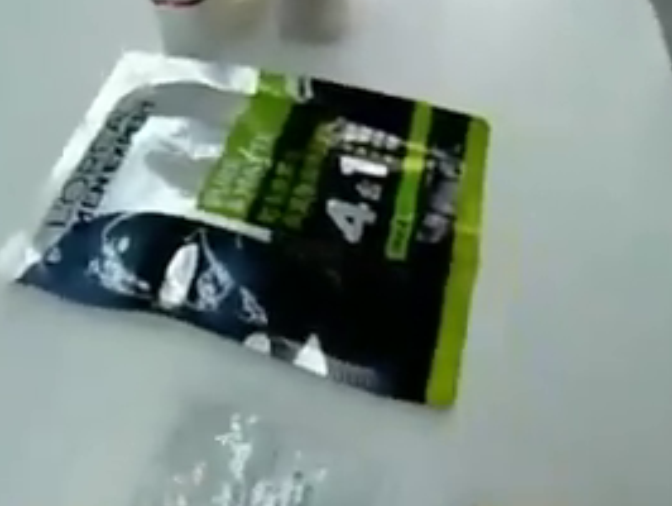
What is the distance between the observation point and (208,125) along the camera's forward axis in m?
0.196

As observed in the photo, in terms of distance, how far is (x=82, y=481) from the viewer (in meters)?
0.132

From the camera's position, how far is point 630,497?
143mm

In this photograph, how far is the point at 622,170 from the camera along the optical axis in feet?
0.688

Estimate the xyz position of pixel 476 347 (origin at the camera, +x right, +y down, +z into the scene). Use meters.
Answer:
(0.045, 0.029, 0.165)

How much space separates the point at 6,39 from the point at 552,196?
0.274m

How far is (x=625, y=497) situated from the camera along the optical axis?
5.63 inches

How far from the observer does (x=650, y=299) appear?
7.06 inches

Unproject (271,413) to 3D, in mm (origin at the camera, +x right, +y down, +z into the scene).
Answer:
(-18, 46, 149)

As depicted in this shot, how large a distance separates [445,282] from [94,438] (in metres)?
0.121

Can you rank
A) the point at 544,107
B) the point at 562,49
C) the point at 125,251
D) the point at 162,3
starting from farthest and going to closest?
the point at 562,49 → the point at 544,107 → the point at 162,3 → the point at 125,251

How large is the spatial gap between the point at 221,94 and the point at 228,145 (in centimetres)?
2.9

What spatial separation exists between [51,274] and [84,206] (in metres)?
0.028

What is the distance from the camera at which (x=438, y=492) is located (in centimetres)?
14.2

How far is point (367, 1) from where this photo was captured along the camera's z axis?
251 mm

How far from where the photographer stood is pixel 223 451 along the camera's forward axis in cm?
14.2

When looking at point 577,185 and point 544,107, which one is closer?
point 577,185

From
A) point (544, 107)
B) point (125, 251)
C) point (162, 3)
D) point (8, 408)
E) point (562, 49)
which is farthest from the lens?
point (562, 49)

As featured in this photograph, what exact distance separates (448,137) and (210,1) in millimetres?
110

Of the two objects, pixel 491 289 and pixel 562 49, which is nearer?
pixel 491 289

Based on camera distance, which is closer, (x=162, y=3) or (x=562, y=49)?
(x=162, y=3)

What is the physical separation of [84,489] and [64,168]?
12.0cm

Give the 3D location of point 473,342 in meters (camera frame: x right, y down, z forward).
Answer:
(0.044, 0.028, 0.165)
